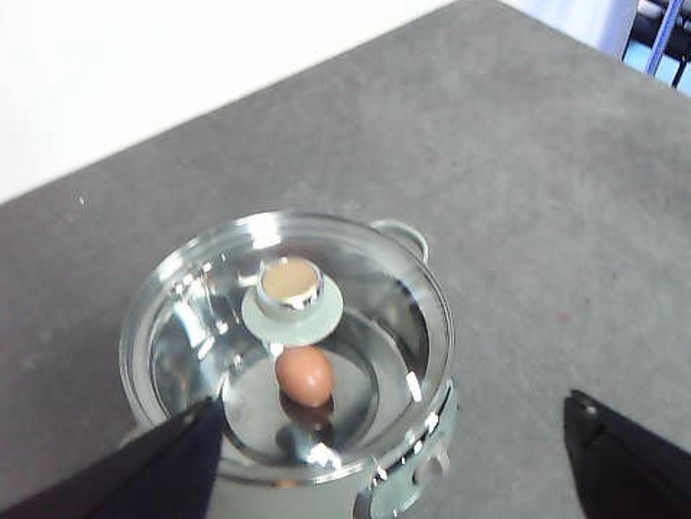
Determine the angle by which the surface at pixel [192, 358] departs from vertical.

~12°

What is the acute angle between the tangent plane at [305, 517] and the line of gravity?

~1°

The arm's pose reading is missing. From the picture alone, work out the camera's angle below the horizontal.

~47°

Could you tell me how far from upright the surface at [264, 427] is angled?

~88°

